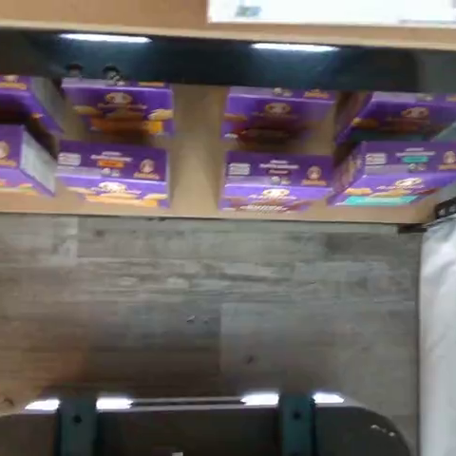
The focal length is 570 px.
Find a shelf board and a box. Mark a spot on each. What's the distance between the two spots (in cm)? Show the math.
Shelf board: at (198, 149), depth ≈ 95.5 cm
Box: at (106, 173), depth ≈ 73.2 cm
Difference in the image plane ≈ 12.5 cm
Depth difference = 95.5 - 73.2 = 22.3 cm
Distance = √(difference in the image plane² + depth difference²) = √(12.5² + 22.3²) = 25.6 cm
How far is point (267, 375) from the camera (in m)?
0.994
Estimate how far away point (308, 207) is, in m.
0.966
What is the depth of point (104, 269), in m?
1.002
